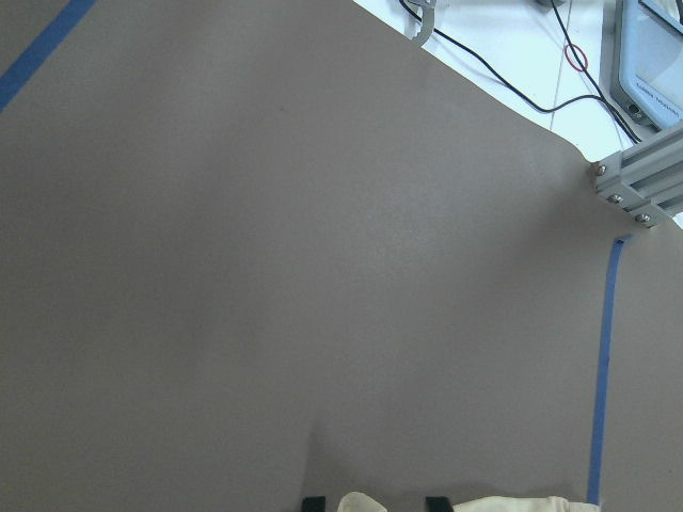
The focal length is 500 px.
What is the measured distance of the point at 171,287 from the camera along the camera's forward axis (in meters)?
0.24

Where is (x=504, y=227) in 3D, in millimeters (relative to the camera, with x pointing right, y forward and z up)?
(115, 352, 22)

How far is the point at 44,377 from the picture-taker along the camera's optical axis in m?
0.21

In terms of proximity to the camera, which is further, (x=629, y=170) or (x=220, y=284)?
(x=629, y=170)

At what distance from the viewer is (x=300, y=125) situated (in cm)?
30.4

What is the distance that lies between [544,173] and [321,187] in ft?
0.64

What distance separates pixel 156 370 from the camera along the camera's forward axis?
0.23m

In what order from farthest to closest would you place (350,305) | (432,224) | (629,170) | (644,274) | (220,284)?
(644,274) → (629,170) → (432,224) → (350,305) → (220,284)

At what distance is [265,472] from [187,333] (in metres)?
0.08

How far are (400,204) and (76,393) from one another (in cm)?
20.7

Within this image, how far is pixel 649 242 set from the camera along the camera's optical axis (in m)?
0.42

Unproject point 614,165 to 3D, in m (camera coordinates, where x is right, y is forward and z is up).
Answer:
(0.215, 0.392, 0.074)

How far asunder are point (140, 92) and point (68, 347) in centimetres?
13.8

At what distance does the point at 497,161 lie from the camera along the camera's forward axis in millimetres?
370

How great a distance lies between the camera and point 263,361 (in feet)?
0.82

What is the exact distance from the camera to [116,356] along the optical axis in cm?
22.3

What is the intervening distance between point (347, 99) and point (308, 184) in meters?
0.07

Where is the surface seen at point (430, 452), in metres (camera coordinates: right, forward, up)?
(0.049, 0.275, -0.107)

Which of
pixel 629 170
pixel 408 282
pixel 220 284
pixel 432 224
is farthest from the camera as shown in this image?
pixel 629 170

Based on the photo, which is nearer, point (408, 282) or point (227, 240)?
point (227, 240)

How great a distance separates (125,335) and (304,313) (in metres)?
0.09

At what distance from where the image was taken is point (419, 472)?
0.27 m

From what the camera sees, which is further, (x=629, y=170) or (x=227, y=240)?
(x=629, y=170)
